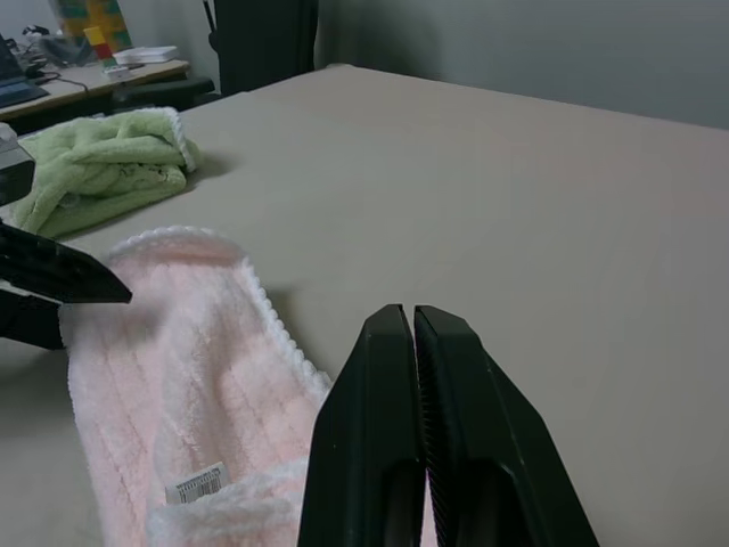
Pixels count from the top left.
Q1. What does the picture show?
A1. Black gripper fingers are over a pale table with a pink cloth and a green cloth on it, and a desk with a laptop is in the background.

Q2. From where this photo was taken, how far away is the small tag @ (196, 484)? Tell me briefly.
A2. The depth is 6.8 inches.

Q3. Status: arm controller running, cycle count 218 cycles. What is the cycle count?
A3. The cycle count is 218 cycles.

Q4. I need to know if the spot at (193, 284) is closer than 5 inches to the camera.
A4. no

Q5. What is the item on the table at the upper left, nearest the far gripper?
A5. It is a folded light green towel with a white edge.

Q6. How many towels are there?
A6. Two towels.

